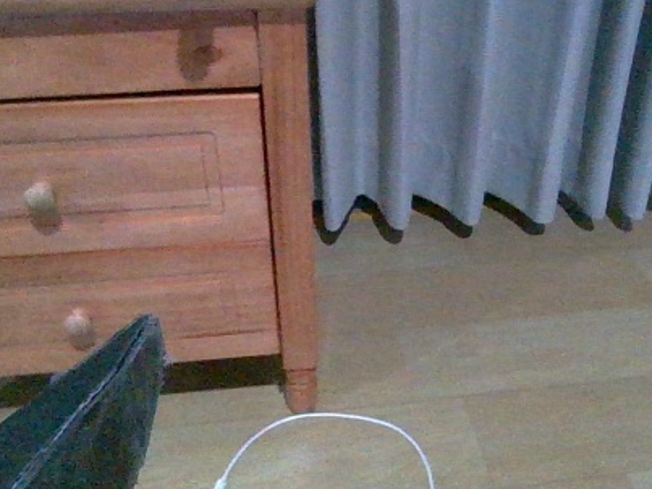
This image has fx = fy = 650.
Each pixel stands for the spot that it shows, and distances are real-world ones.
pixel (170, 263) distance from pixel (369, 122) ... 40.5 centimeters.
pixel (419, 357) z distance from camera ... 87.0 centimeters.
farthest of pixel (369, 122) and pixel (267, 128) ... Pixel (369, 122).
